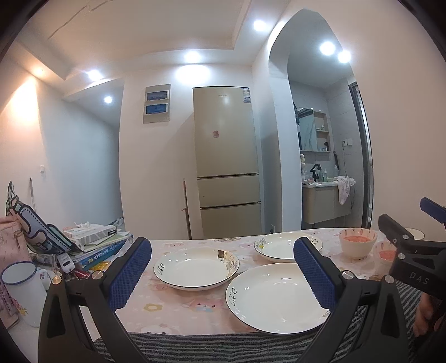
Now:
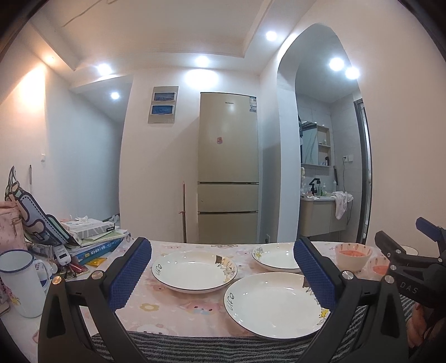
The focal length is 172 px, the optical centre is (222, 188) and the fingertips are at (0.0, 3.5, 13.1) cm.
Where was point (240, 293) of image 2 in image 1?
[242, 287]
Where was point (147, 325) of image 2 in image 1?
[151, 325]
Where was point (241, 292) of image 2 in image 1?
[243, 287]
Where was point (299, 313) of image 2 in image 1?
[302, 306]
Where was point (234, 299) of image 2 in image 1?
[236, 294]
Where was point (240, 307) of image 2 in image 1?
[242, 303]
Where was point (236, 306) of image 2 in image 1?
[238, 301]
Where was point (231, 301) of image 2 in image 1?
[234, 296]
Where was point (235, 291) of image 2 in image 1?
[237, 286]
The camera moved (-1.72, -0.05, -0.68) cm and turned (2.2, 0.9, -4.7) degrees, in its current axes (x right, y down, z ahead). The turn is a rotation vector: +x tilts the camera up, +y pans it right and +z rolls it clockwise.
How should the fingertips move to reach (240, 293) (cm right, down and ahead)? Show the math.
In image 1: (242, 287)
Lens distortion: too large to triangulate
Depth: about 29.8 cm
Right of the camera: about 3.6 cm
Down from the camera: about 21.0 cm
Offset = (right, down, depth) - fingertips = (3.6, 21.0, 29.8) - (0.0, 3.5, 13.1) = (3.6, 17.5, 16.7) cm
Between the fingers? no
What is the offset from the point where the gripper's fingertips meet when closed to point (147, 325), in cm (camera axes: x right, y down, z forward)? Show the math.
In image 1: (151, 325)
Lens distortion: too large to triangulate
Depth: about 19.1 cm
Right of the camera: about -12.2 cm
Down from the camera: about 22.1 cm
Offset = (right, down, depth) - fingertips = (-12.2, 22.1, 19.1) - (0.0, 3.5, 13.1) = (-12.2, 18.6, 6.0) cm
Between the fingers? no
